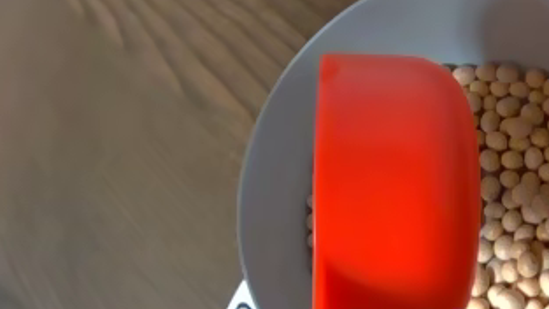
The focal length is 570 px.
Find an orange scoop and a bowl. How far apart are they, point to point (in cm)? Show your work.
Orange scoop: pixel (395, 171), depth ≈ 9.6 cm
Bowl: pixel (474, 13), depth ≈ 15.8 cm
Gap in the image plane ≈ 5.9 cm
Depth gap = 15.8 - 9.6 = 6.2 cm
Straight-line distance = sqrt(gap in the image plane^2 + depth gap^2) = sqrt(5.9^2 + 6.2^2) = 8.6 cm
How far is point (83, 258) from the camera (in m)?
0.361
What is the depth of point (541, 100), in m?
0.170
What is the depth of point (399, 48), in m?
0.176
